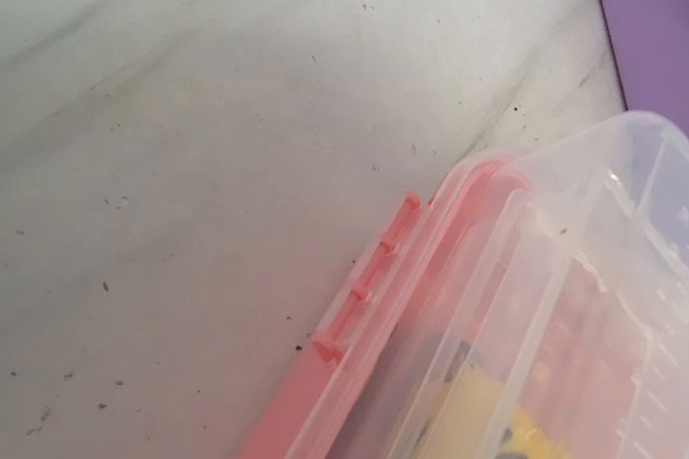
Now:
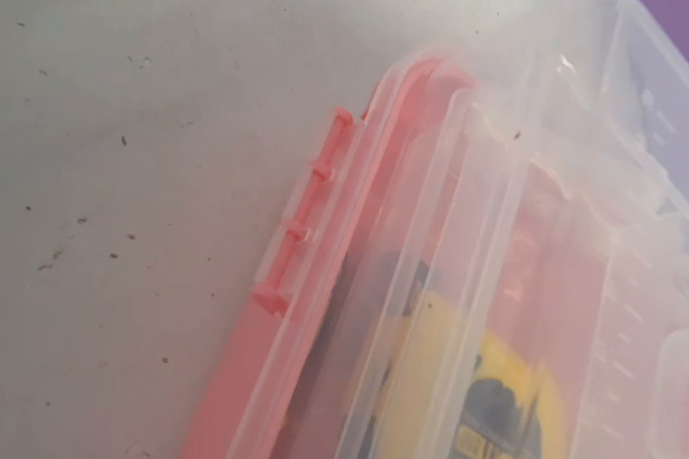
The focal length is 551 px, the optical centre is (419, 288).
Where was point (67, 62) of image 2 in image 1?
[44, 217]
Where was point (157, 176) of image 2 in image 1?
[141, 315]
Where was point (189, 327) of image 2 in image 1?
out of view
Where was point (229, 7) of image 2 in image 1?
[204, 129]
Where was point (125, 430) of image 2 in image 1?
out of view
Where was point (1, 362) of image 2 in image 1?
out of view
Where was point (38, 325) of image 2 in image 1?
out of view
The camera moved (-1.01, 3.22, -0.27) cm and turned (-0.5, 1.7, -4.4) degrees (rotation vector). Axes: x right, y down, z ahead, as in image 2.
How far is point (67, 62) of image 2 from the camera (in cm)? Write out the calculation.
In image 1: (44, 217)
Lens distortion: small, but non-square pixels can throw off triangulation
Depth by eye ≈ 16.0 cm
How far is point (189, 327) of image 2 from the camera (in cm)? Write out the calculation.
In image 1: out of view, so can't triangulate
Depth by eye ≈ 17.1 cm
